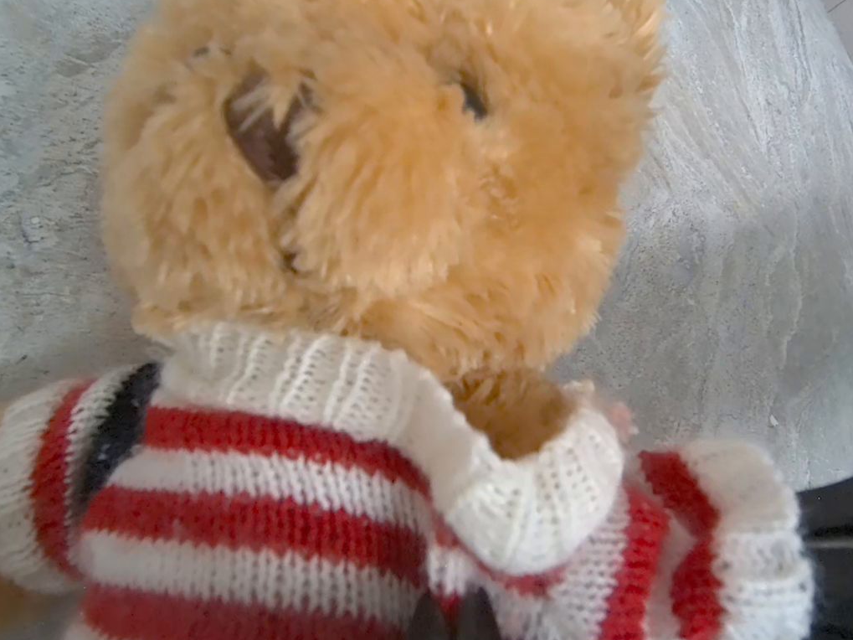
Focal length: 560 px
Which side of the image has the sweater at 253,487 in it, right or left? left
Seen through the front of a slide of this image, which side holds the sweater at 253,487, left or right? left
